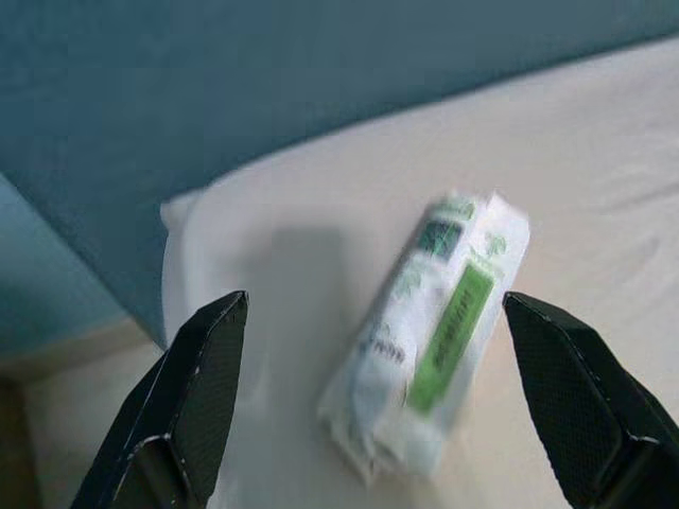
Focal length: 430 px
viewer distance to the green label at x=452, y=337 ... 17.3 centimetres
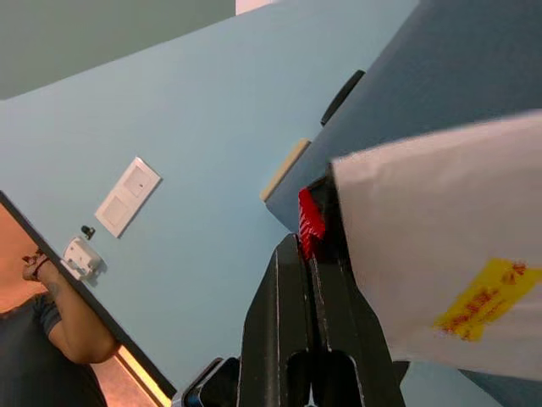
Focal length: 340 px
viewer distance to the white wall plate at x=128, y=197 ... 77.8 centimetres
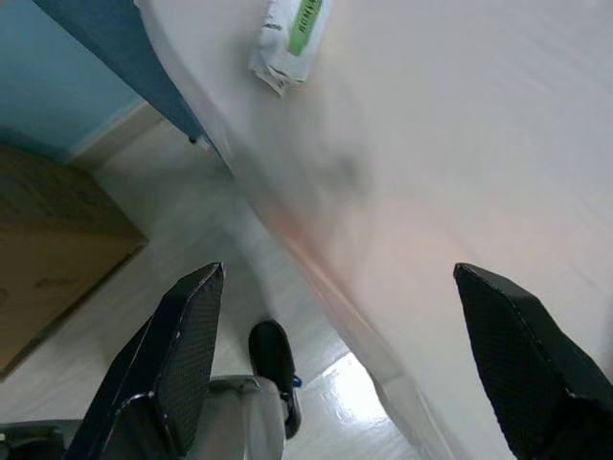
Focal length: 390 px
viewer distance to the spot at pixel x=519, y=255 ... 24.4 centimetres
